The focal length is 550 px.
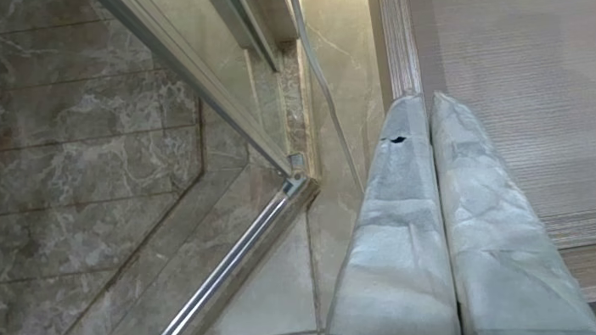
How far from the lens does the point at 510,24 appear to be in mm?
421

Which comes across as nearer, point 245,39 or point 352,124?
point 245,39

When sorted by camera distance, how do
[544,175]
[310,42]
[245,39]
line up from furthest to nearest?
[310,42], [245,39], [544,175]

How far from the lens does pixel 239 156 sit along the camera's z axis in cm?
67.5

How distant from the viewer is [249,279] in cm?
67.0

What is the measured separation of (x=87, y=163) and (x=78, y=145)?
0.026 metres

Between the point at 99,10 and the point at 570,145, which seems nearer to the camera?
the point at 570,145

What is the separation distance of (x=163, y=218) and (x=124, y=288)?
8.9 centimetres

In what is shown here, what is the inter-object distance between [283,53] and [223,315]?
12.54 inches

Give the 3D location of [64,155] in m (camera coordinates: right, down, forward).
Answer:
(-0.282, -0.015, 0.722)

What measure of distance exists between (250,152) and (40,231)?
273 millimetres

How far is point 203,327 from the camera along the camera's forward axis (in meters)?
0.657

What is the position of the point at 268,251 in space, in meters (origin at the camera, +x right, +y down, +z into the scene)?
(-0.033, 0.100, 0.673)

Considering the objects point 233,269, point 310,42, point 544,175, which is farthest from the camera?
point 310,42

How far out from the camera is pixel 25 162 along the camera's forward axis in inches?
28.69

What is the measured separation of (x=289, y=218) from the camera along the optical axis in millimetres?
663

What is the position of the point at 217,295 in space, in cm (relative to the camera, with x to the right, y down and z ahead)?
(-8.7, 14.3, 64.1)

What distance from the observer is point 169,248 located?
0.672 metres

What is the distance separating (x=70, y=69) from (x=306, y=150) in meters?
0.328

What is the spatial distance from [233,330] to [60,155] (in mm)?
301

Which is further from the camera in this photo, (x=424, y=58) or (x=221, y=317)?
(x=221, y=317)

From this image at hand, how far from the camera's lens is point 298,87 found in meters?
0.679

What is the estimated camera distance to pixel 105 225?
0.692 meters
